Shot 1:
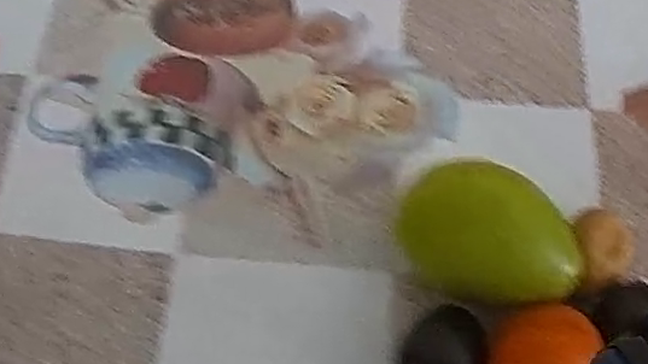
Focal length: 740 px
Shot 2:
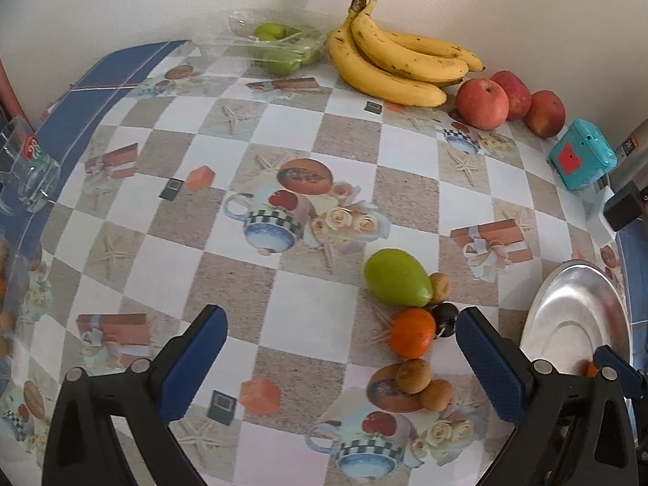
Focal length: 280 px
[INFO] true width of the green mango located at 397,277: 1.9 in
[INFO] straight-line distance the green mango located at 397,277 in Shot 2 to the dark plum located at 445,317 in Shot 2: 2.0 in
